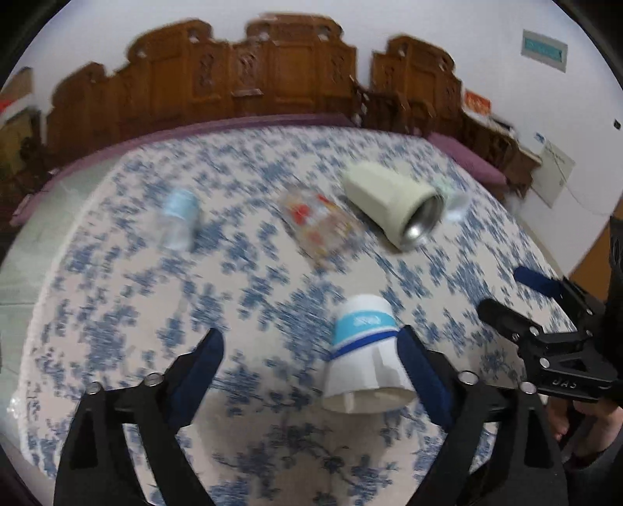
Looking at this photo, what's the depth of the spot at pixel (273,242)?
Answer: Approx. 29.8 cm.
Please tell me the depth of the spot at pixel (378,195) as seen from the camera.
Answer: Approx. 28.3 cm.
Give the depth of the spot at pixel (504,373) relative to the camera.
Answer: Approx. 19.0 cm.
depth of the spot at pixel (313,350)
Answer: Approx. 21.0 cm.
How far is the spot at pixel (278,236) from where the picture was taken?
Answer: Approx. 30.4 cm.
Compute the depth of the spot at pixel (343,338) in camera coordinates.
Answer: Approx. 17.3 cm.
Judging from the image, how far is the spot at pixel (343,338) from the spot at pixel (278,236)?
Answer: Approx. 17.3 cm.
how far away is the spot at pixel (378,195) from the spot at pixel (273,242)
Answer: Approx. 14.4 cm.
